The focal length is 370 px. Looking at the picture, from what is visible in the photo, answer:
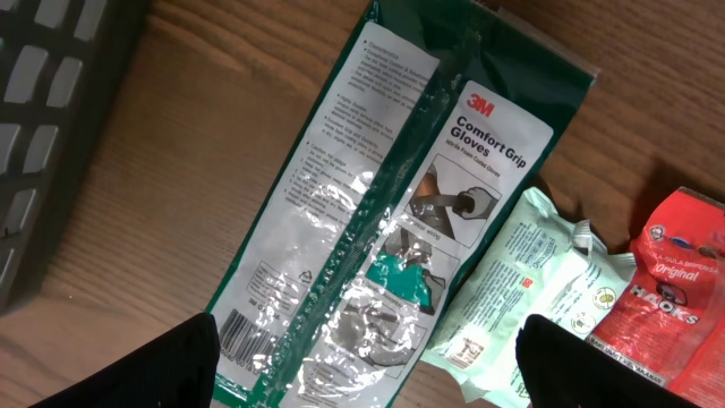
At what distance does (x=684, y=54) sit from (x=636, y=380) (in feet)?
0.803

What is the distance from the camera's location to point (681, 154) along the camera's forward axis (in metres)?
0.225

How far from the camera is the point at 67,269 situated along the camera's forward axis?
0.251 metres

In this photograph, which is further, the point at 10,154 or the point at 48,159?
the point at 48,159

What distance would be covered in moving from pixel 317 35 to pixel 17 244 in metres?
0.216

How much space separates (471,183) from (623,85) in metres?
0.112

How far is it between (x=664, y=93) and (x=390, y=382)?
0.804 ft

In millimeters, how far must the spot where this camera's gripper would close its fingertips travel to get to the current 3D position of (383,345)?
145

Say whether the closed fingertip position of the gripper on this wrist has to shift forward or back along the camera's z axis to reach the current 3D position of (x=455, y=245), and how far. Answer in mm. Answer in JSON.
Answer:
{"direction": "forward", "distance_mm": 123}

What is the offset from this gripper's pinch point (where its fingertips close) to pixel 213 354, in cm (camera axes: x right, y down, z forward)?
(-3.8, 0.5, -0.1)

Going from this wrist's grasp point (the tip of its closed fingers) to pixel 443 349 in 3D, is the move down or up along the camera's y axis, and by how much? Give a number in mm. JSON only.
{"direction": "down", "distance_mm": 56}

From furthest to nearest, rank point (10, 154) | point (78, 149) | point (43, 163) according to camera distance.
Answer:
point (78, 149), point (43, 163), point (10, 154)

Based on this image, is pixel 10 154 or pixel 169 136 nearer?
pixel 10 154

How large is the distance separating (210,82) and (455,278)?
196mm

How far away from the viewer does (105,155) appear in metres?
0.240

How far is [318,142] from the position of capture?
0.222 metres

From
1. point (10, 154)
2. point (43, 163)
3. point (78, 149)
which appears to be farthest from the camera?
point (78, 149)

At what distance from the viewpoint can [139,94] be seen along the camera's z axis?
23.4 cm

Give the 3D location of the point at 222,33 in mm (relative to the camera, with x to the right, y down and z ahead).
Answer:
(-89, -107, 228)

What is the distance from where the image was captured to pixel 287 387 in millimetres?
237

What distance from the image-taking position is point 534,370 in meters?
0.087

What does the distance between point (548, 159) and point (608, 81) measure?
5.8 cm

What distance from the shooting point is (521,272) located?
0.699 feet

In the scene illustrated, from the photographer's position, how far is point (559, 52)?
218 millimetres

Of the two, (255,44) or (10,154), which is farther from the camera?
(255,44)

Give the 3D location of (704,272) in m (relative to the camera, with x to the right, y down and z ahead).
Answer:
(0.189, 0.038, 0.203)

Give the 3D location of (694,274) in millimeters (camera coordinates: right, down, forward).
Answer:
(185, 39, 204)
